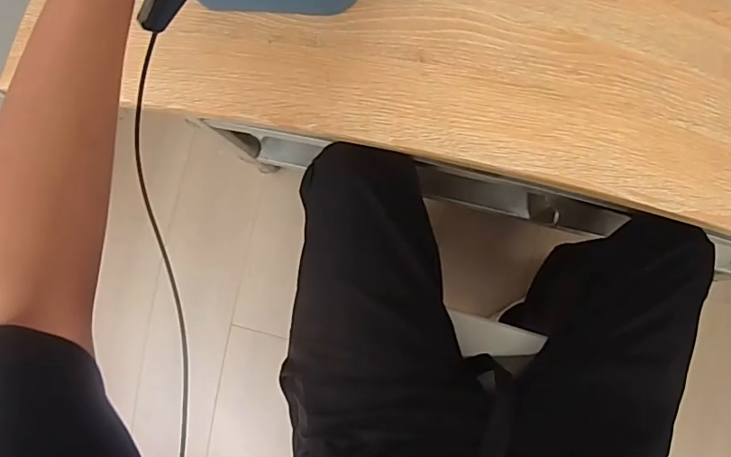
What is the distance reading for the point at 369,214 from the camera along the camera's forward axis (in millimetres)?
674

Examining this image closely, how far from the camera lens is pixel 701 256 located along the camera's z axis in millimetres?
671

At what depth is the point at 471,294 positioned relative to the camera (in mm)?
1210

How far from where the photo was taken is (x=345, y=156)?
68.5 centimetres

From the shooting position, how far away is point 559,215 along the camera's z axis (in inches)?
39.81

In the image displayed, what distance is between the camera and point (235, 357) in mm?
1145

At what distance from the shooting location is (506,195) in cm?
102.7

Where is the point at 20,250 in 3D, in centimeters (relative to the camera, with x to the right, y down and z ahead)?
(-16.6, 0.7, 22.9)

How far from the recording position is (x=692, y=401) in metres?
1.005

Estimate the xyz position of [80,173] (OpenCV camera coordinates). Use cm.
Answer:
(-14.2, -2.9, 25.0)

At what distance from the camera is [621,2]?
0.423 metres
